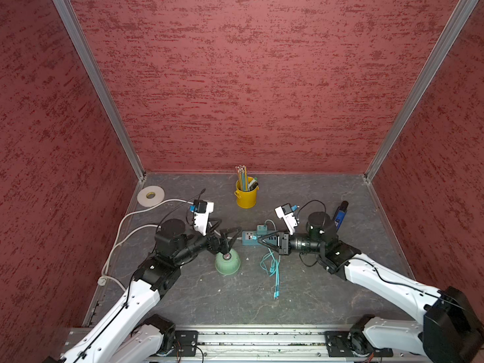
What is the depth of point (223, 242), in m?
0.63
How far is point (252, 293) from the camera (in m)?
0.86
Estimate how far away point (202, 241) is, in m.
0.64
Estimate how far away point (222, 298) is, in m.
0.85
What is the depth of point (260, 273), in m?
0.92
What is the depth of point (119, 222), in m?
1.06
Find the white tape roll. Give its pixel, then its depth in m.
(145, 198), 1.120 m
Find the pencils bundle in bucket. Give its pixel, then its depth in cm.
(243, 186), 104.2 cm
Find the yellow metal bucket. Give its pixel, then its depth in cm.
(246, 199), 106.1 cm
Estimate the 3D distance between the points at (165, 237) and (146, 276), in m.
0.10
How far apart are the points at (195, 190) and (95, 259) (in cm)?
49.3
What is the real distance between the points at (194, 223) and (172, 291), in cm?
37.3
